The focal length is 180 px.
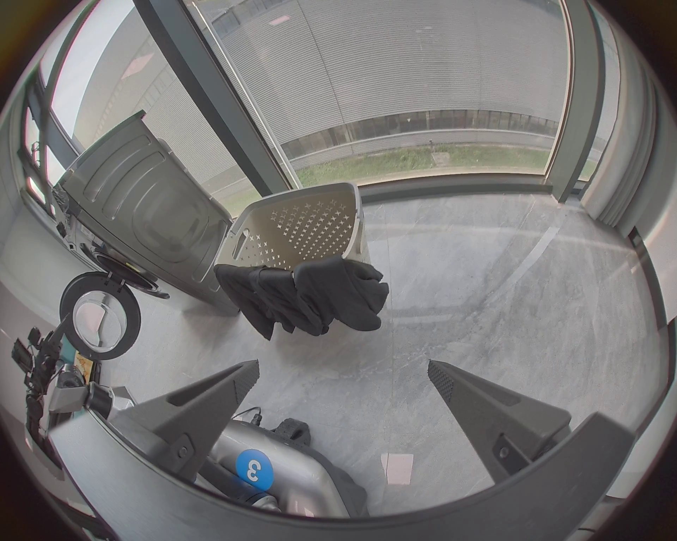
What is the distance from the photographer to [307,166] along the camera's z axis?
818mm

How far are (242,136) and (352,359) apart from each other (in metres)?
0.917

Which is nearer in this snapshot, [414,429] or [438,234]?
[414,429]

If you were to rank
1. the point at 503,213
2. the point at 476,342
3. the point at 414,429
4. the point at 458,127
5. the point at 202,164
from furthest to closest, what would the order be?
1. the point at 202,164
2. the point at 503,213
3. the point at 458,127
4. the point at 476,342
5. the point at 414,429

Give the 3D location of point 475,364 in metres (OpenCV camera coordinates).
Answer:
(0.406, 0.280, 0.427)

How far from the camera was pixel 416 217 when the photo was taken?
0.756m

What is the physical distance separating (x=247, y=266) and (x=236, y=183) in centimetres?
65.8

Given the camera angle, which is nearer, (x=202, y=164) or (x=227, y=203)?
(x=202, y=164)

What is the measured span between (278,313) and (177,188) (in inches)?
23.26

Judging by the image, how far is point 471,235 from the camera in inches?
24.77

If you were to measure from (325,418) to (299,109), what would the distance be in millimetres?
1122

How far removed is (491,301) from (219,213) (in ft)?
3.615

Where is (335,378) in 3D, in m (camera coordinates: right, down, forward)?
(-0.009, 0.346, 0.536)

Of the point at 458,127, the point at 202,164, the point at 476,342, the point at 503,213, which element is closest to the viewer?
the point at 476,342

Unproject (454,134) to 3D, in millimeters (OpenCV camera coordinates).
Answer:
(494, -580, 588)

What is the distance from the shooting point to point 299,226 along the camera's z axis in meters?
0.603

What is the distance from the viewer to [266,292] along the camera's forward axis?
1.329 ft

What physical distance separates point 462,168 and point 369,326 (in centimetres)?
87.1

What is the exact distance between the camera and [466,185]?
714 mm

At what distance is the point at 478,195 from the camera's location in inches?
28.16

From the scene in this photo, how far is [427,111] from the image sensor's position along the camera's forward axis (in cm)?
53.0

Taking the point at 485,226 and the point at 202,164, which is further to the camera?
the point at 202,164

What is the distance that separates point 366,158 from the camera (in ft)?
2.495
